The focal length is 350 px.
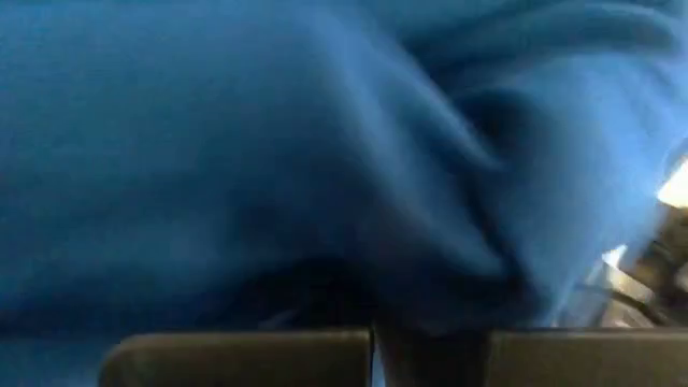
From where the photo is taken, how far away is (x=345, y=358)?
3.6 centimetres

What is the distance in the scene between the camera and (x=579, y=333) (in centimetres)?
3.6

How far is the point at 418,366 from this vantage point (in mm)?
63

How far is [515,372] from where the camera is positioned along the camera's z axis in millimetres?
37

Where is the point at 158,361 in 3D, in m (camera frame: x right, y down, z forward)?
(-0.019, 0.017, 0.035)

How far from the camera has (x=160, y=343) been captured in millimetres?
35

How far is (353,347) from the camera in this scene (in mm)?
35

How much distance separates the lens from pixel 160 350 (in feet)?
0.115

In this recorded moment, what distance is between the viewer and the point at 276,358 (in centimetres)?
3.6

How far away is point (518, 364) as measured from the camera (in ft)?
0.119

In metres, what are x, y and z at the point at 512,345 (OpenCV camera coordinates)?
(0.018, 0.016, 0.036)
